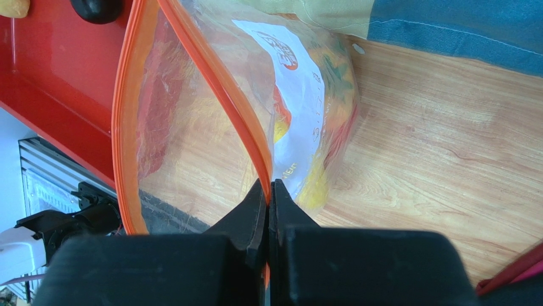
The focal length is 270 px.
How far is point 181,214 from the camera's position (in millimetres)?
494

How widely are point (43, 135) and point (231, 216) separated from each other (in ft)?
1.744

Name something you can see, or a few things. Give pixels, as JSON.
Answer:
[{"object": "zipper", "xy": [119, 148]}]

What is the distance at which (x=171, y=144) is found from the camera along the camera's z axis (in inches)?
17.98

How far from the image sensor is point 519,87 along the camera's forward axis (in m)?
0.262

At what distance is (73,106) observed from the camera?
52.5 cm

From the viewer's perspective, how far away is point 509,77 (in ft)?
0.865

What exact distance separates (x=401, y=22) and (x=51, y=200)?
78.9cm

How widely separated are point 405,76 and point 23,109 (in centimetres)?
63.2

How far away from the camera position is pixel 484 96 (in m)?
0.275

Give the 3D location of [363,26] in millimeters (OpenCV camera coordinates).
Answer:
(84, -110, 238)

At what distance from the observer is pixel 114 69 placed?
0.456 metres

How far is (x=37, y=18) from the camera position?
496 millimetres

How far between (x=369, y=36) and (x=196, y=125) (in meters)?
0.278

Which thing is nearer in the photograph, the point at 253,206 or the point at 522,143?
the point at 253,206

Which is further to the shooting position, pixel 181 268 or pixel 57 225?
pixel 57 225

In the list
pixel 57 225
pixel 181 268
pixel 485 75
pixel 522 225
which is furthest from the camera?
pixel 57 225

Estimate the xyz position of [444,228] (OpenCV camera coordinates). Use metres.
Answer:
(0.211, 0.091, 0.325)
